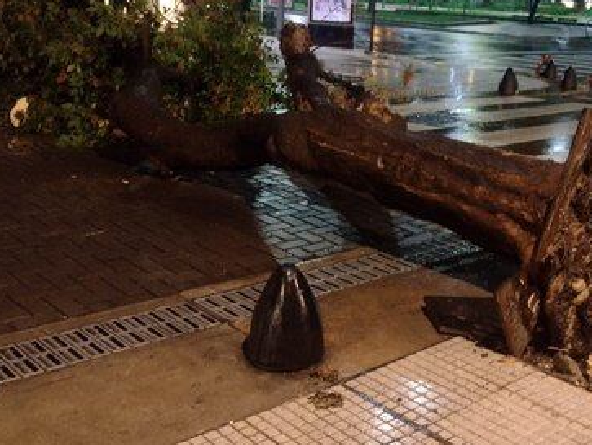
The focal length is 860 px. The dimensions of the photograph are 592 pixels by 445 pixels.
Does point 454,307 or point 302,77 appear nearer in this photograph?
point 454,307

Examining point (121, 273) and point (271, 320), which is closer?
point (271, 320)

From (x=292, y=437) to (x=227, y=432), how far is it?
0.27 m

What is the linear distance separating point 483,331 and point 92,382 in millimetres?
1948

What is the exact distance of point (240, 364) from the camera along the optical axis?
13.7ft

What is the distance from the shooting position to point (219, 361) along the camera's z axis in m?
4.23

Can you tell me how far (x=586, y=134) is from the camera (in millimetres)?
3888

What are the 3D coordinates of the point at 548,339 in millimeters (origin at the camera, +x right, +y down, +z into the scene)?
(1287, 600, 4311)

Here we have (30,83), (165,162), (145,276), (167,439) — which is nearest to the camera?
(167,439)

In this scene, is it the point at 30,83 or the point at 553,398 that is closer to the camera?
the point at 553,398

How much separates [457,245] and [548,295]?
2086mm

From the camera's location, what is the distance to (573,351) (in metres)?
4.20

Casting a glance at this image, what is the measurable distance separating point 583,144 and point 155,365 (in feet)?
7.41

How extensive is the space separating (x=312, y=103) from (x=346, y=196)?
2.75 feet

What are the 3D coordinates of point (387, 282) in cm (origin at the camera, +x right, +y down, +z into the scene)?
(57, 38, 537)

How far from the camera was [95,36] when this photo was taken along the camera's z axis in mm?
8638

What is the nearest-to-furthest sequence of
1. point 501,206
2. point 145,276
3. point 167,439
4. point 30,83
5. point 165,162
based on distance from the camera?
point 167,439, point 501,206, point 145,276, point 165,162, point 30,83

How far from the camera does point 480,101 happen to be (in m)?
13.2

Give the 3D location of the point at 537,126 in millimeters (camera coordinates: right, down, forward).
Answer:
(3128, -1248, 10923)

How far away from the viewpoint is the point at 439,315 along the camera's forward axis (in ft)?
15.2

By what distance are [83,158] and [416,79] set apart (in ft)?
29.2

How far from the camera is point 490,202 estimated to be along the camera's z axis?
435 centimetres

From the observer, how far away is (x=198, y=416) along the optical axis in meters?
3.73
